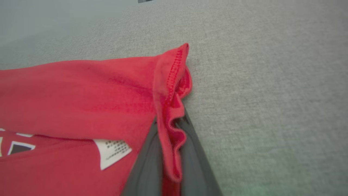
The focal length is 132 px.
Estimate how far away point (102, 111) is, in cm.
11.0
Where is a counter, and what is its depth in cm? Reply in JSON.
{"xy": [272, 95], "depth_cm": 9.4}
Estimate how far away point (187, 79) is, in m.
0.109
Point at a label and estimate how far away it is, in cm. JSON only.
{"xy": [112, 153], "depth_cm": 9.2}
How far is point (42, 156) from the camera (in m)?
0.098
